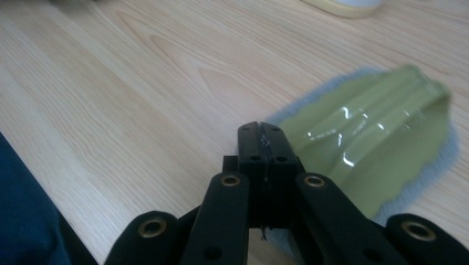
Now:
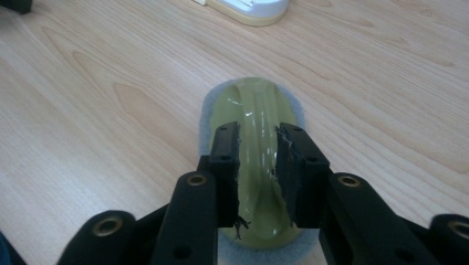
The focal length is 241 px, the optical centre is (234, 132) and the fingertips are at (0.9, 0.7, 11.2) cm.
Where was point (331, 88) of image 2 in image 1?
[455, 84]
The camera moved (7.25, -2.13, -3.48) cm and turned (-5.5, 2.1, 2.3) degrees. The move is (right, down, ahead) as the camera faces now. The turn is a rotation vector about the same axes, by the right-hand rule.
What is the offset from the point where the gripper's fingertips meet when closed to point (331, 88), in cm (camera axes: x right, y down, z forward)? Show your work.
In image 1: (455, 84)
Lens distortion: small
Without the rotation = (455, 84) rotated by (5.5, -2.1, -2.3) degrees = (442, 53)
Shift in x = 442 - 331 = 111 px
Pixels from centre = 442 - 234 = 208 px
Depth = (focal length * move right - pixels from centre * move ahead) / shift = (241 * 7.25 - 208 * (-3.48)) / 111 = (1747.25 - (-723.84)) / 111 = 2471.09 / 111 = 22.3 cm
Right of the camera = (x - centre x) * depth / focal length = (331 - 234) * 22.3 / 241 = 9.0 cm
Down from the camera = (y - centre y) * depth / focal length = (88 - 132) * 22.3 / 241 = -4.1 cm
Offset = (right, down, depth) - fingertips = (9.0, -4.1, 22.3) - (0.9, 0.7, 11.2) = (8.1, -4.8, 11.1) cm
Would closing now pinch that exact spot? no
